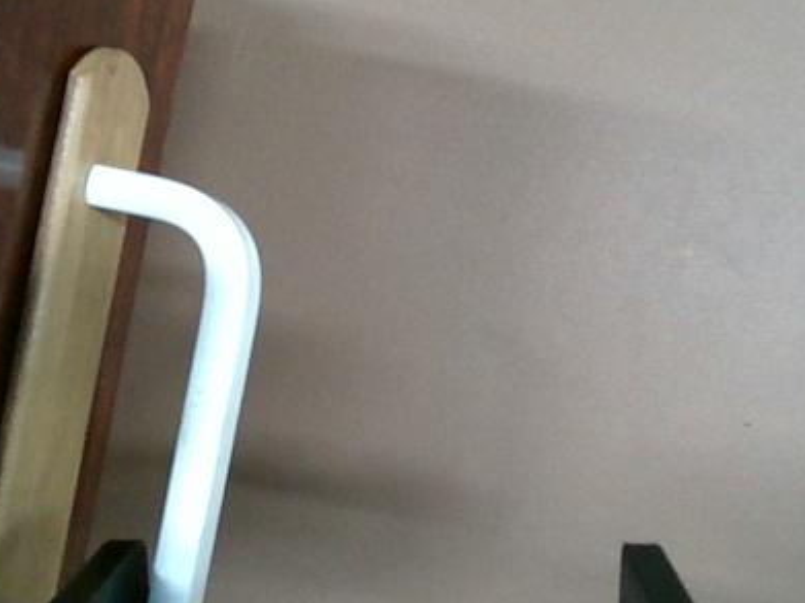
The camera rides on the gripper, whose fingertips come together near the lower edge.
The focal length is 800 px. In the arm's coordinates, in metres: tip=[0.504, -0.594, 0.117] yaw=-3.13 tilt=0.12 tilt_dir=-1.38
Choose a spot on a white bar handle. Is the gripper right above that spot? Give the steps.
White bar handle: pixel (198, 462)
Going straight down, the gripper lands at: (417, 465)
Offset right in the image ~ -0.030 m
Offset up in the image ~ 0.031 m
Image right, in the arm's axes = (cos(yaw), sin(yaw)) = (cos(-3.13), sin(-3.13)) = (-1.000, -0.012)
Image up, in the arm's axes = (-sin(yaw), cos(yaw)) = (0.012, -1.000)
Move = offset right * image right + offset up * image up = -0.030 * (-1.000, -0.012) + 0.031 * (0.012, -1.000) = (0.030, -0.031) m
Target = tip + move = (0.504, -0.594) + (0.030, -0.031) = (0.534, -0.625) m
Distance to move = sqrt(0.030**2 + (-0.031)**2) = 0.043 m
Lined up (within 0.02 m)? 0.043 >= 0.02, so no
